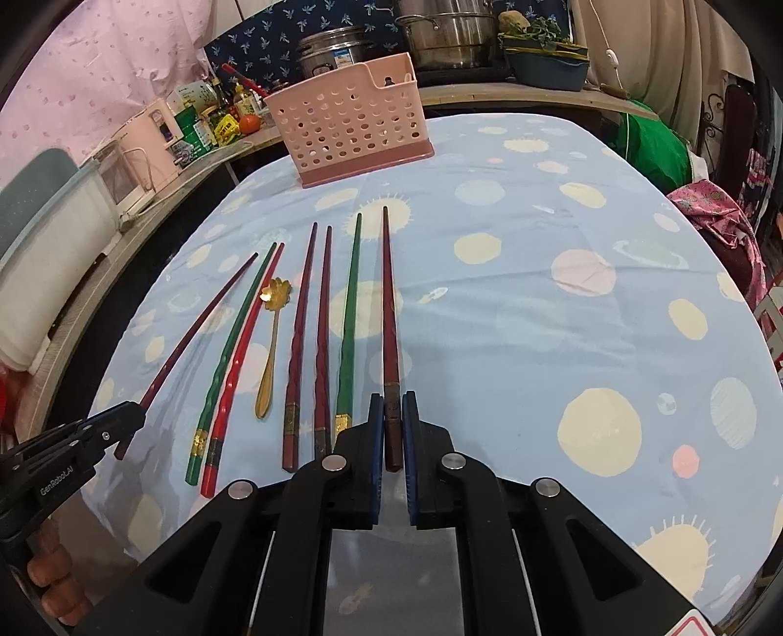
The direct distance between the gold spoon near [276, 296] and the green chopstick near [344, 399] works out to 113mm.
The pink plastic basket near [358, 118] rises 132mm from the table.
